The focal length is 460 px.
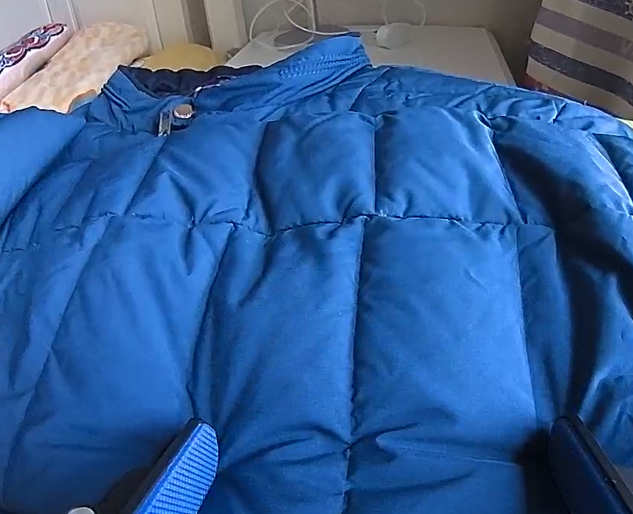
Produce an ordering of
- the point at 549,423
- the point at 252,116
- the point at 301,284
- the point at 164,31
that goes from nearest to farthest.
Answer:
the point at 549,423, the point at 301,284, the point at 252,116, the point at 164,31

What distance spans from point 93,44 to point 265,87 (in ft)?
2.65

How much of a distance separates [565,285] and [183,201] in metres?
0.13

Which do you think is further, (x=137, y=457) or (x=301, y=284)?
(x=301, y=284)

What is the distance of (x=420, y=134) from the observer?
16.6 cm

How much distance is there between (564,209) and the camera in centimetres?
13.1

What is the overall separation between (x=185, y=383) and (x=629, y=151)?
0.596 feet

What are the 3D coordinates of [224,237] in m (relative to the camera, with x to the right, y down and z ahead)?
(-0.031, -0.007, 0.151)

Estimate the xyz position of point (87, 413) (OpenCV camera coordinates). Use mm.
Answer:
(-65, 41, 111)

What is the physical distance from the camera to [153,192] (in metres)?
0.17

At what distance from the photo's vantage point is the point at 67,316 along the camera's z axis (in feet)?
0.44

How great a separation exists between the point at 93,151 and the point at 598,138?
0.26 m

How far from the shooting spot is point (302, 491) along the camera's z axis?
0.312 ft

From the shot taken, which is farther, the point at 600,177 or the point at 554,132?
the point at 554,132

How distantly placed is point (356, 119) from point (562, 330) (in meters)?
0.12

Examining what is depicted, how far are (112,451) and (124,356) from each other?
0.03 m

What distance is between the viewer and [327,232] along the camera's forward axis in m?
0.14

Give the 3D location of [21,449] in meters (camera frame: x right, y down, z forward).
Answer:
(-0.088, 0.051, 0.104)

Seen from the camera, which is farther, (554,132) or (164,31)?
(164,31)

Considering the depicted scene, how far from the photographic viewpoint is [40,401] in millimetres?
114

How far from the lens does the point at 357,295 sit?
12.7 centimetres

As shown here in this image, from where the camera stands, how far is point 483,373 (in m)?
0.11

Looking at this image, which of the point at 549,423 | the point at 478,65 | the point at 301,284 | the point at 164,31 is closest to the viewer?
the point at 549,423
